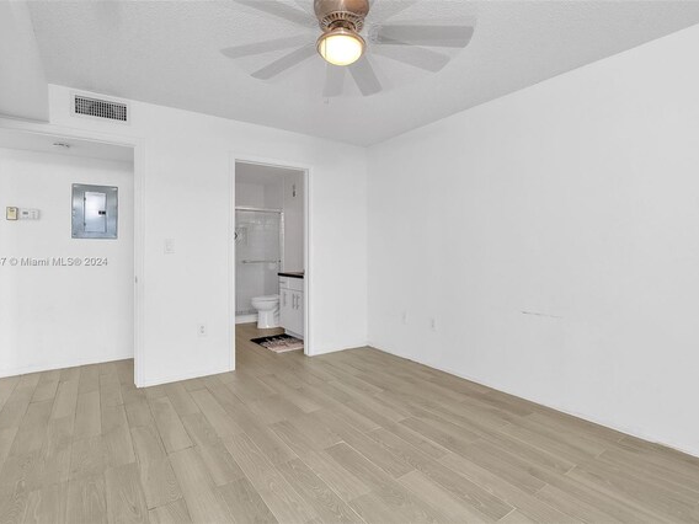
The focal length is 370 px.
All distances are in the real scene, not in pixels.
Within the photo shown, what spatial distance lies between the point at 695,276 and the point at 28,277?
16.7 ft

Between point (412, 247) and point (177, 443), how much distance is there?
2641mm

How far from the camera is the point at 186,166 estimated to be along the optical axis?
323cm

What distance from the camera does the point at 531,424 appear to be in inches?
95.7

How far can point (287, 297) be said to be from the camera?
16.4 ft

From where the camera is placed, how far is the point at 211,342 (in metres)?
3.37

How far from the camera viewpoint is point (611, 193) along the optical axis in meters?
2.40

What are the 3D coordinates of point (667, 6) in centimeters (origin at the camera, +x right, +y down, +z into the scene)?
(161, -130, 190)

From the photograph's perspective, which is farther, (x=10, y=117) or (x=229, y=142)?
(x=229, y=142)

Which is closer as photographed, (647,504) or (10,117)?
(647,504)

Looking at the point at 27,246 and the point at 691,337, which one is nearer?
the point at 691,337

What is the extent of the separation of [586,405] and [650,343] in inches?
22.9

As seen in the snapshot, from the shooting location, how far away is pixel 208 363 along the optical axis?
3351 millimetres

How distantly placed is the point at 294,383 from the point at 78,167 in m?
2.97

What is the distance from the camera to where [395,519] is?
5.10 feet

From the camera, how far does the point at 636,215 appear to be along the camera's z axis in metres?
2.30

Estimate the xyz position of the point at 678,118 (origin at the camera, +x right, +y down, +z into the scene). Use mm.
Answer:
(1875, -817, 2138)

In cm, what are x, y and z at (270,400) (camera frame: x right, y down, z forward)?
(-60, 105, 280)

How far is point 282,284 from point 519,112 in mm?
3526

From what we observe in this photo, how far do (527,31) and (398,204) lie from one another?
207 centimetres

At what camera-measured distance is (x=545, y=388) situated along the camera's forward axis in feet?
8.97

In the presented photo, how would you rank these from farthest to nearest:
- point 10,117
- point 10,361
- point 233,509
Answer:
1. point 10,361
2. point 10,117
3. point 233,509

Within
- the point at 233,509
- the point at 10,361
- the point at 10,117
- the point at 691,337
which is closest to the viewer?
the point at 233,509
